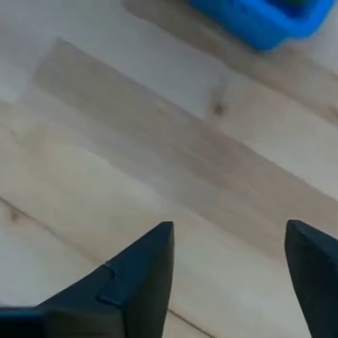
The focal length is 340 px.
Q1. What left-right and up-down translation of the end effector aligns it with the blue bin at (263, 21), leaving depth alone? Measure in cm.
A1. 1.1 right, 6.9 up

Q2. how far is the blue bin at (263, 21) in front of gripper along the direction its pointing
Measure in cm. Number only.
A2. 4.3

